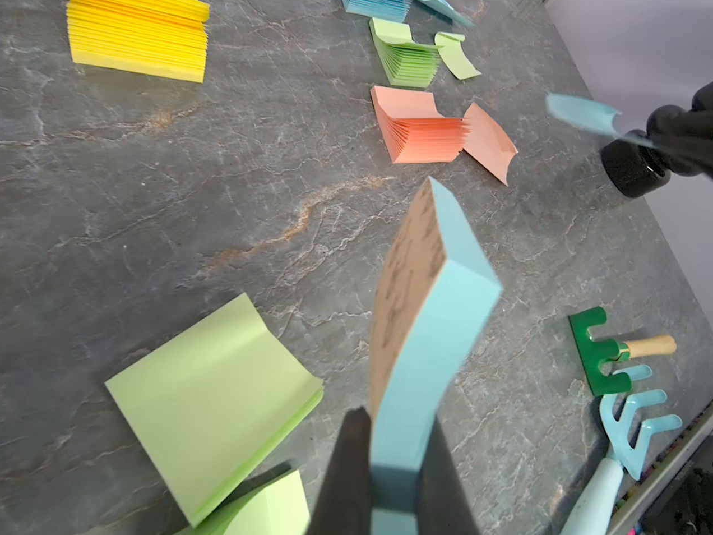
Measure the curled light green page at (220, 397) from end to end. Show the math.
Actual span ≈ 7.4 cm
Edges: (179, 334), (261, 461)
Apparent span = √((261 − 179)² + (461 − 334)²) = 151 px
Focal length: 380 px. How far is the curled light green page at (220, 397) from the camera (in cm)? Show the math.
Distance from the camera = focal length × actual span ÷ apparent span = 380 × 7.4 ÷ 151 = 18.6 cm
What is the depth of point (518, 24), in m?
0.624
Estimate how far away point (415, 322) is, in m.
0.066
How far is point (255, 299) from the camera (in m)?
0.238
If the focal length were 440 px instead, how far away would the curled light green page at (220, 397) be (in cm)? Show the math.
Distance from the camera = focal length × actual span ÷ apparent span = 440 × 7.4 ÷ 151 = 21.6 cm
